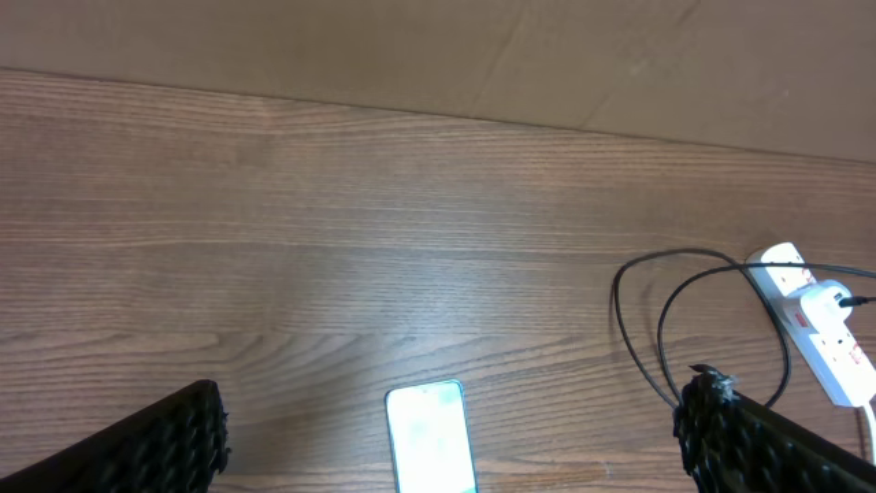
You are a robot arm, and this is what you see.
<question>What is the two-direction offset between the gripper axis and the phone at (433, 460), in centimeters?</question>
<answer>Left: 0.6 cm and down: 29.6 cm.</answer>
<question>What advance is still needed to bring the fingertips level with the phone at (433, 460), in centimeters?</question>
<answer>21.9 cm.</answer>
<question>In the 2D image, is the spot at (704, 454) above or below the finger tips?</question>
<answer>Below.</answer>
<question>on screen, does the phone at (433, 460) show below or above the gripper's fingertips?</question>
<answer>Below.</answer>
